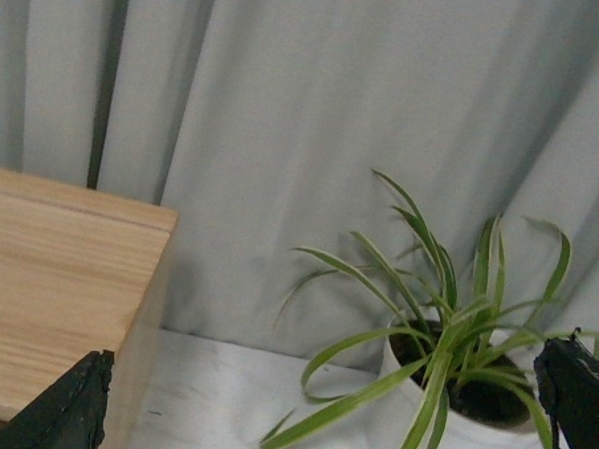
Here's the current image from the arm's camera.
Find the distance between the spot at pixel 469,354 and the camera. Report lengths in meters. Estimated at 0.541m.
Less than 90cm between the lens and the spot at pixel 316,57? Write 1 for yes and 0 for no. 1
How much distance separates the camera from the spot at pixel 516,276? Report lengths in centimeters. It's 57.3cm away.
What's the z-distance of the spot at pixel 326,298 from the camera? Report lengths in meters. Looks like 0.604m.
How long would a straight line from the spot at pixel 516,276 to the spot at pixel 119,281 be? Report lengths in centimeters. Best guess: 41.2cm.
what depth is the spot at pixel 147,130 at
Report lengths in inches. I'd say 19.3in.
